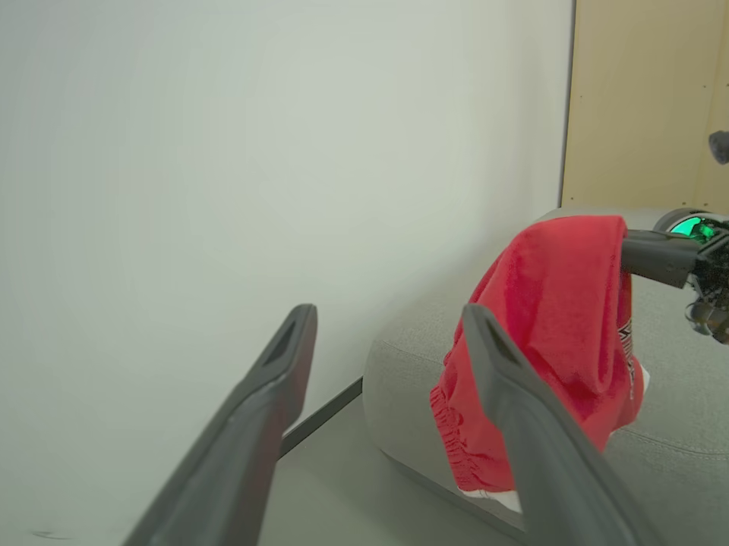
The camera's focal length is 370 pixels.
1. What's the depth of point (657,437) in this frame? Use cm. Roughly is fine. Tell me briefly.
37cm or so.
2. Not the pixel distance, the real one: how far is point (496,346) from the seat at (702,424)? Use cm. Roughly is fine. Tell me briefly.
Straight line: 46cm.
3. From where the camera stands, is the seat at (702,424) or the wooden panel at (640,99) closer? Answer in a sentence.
Pretty sure it's the seat.
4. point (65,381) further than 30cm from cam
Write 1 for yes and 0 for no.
1
